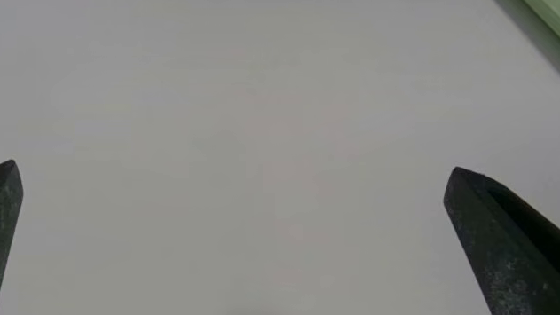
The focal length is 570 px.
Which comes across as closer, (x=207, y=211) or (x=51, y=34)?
(x=207, y=211)

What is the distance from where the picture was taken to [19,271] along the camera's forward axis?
0.691 feet

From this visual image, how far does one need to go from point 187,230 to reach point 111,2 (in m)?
0.216

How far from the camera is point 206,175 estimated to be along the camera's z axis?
252 mm

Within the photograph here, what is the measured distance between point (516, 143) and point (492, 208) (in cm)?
16.9

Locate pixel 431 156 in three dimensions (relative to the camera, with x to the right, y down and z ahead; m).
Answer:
(0.064, 0.000, 0.262)

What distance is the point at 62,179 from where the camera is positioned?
0.819 feet

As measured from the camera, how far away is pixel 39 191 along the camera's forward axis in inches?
9.62

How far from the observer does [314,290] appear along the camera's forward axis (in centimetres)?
20.7

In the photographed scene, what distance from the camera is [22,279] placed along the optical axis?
0.682 ft

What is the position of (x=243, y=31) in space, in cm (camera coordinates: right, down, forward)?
(-2.3, -7.4, 34.6)

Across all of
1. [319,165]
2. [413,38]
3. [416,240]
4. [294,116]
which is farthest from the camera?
[413,38]

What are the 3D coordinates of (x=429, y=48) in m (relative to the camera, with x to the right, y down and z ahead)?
(0.078, -0.058, 0.327)

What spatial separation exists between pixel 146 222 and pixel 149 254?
18 mm

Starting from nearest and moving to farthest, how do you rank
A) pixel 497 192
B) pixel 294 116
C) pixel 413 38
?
pixel 497 192 → pixel 294 116 → pixel 413 38

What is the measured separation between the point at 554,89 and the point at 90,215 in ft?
0.737

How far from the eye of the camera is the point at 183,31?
34.8 cm

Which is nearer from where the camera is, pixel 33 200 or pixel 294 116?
pixel 33 200

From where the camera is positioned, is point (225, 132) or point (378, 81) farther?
point (378, 81)

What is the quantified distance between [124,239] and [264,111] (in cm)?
10.0

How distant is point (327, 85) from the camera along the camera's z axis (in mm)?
302

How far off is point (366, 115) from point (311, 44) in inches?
2.71

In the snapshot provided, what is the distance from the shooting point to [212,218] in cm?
23.3
